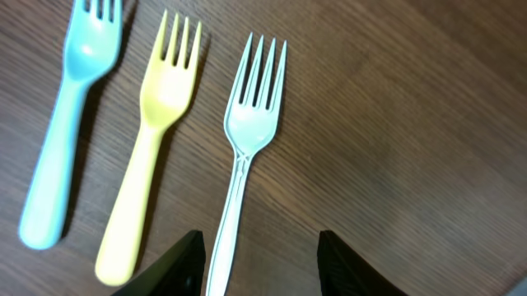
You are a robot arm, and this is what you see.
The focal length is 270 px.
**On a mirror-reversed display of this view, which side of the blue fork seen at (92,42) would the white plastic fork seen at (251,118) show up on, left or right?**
left

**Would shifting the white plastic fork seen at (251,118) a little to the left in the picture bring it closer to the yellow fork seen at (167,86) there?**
yes

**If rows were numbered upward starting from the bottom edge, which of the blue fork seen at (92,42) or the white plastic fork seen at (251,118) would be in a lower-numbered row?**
the white plastic fork

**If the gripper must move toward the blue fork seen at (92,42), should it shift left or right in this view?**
left

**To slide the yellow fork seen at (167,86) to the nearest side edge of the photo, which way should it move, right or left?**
left

